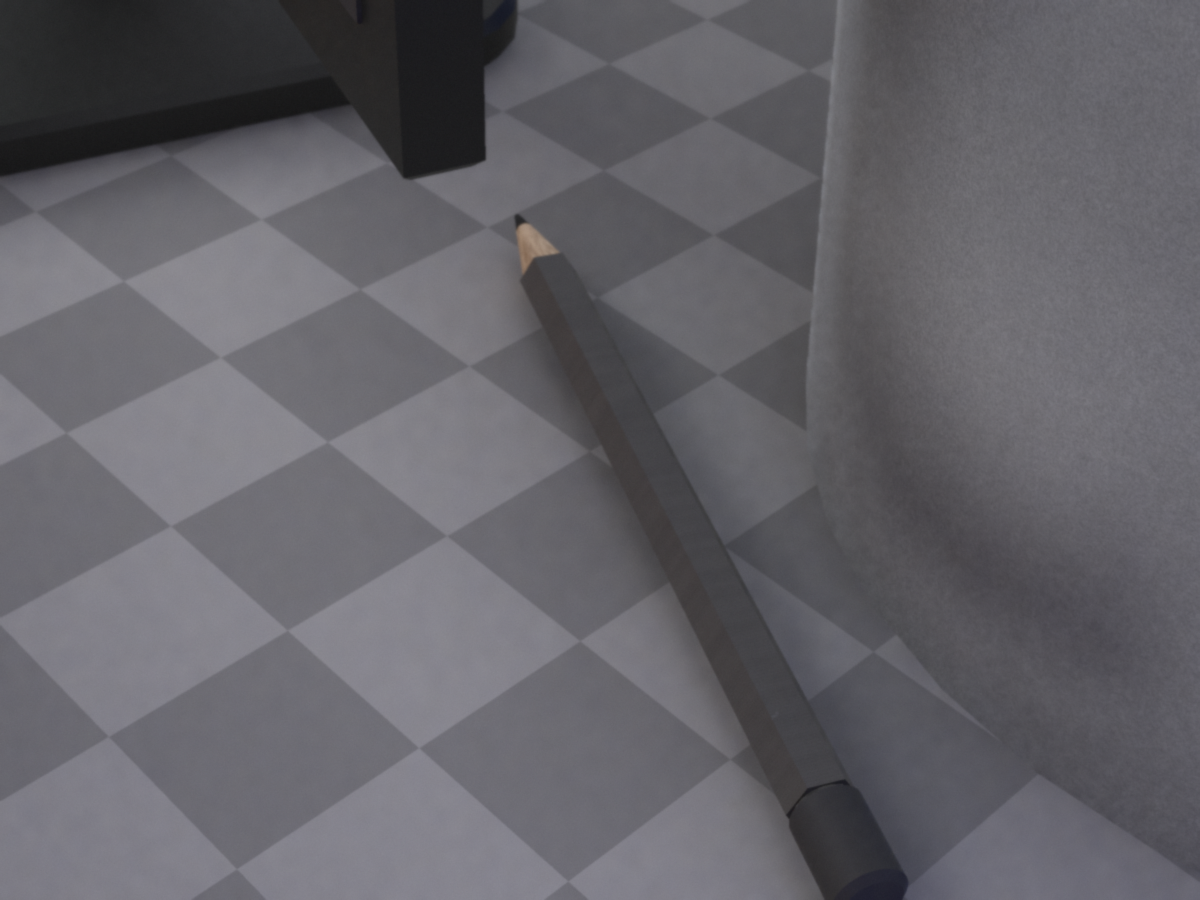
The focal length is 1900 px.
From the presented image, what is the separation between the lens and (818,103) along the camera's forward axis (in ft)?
1.195

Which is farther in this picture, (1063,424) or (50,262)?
(50,262)

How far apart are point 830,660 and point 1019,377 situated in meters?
0.057

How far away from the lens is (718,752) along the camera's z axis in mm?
240

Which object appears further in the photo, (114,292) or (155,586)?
(114,292)

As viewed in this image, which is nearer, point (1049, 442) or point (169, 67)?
point (1049, 442)

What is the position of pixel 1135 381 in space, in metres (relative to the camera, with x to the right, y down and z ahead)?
(0.055, -0.007, 0.197)

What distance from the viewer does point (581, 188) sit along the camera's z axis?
340 mm

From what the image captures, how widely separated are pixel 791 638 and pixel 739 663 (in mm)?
18

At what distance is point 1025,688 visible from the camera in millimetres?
234

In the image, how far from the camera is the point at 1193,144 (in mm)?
178

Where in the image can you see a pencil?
[713, 593]

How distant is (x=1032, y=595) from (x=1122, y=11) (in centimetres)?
7.5

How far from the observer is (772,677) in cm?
23.8

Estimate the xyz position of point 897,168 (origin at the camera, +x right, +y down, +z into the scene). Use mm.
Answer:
(35, -33, 224)

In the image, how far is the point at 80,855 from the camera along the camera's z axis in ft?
0.742

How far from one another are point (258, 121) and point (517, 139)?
1.89 inches

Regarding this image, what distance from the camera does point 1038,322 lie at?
205 millimetres
